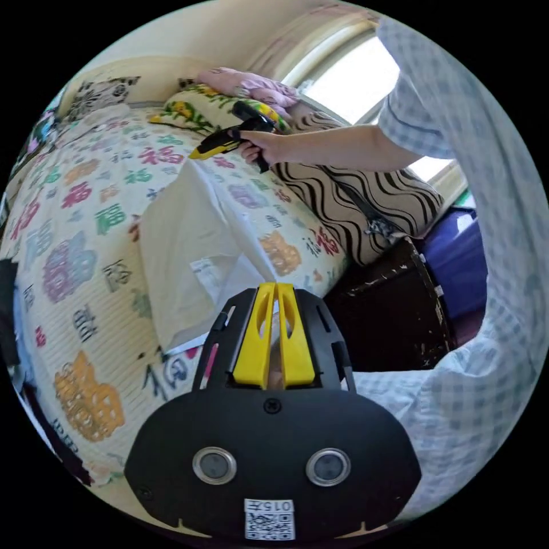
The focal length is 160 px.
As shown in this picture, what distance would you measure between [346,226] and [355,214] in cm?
8.9

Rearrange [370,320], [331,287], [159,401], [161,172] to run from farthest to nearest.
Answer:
[331,287] > [370,320] > [161,172] > [159,401]

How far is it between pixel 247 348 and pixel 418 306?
0.662 m

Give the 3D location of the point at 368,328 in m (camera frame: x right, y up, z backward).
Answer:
(0.386, -0.201, -0.596)

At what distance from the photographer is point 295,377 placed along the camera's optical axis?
61 millimetres

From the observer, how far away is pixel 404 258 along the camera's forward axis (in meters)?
0.515

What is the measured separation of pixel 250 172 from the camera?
2.426ft

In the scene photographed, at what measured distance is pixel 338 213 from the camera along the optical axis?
81.5 centimetres

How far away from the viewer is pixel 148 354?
0.228 m

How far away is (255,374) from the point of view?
62 millimetres

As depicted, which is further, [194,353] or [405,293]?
[405,293]

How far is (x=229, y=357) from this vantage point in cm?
6.8

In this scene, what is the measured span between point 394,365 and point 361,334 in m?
0.211

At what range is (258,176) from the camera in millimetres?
767

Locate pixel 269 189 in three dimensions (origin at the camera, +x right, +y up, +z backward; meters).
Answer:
(-0.035, 0.479, -0.760)

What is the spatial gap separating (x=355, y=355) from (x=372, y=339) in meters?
0.109

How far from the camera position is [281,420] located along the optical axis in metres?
0.041

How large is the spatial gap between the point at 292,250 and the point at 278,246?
6.7cm

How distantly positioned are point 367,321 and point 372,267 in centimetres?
29.7

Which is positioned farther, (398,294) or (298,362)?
(398,294)

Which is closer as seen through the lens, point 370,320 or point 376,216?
point 370,320

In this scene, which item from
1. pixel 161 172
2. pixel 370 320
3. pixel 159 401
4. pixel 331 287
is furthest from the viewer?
pixel 331 287

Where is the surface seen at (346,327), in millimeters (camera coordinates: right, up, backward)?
(316, -211, -663)
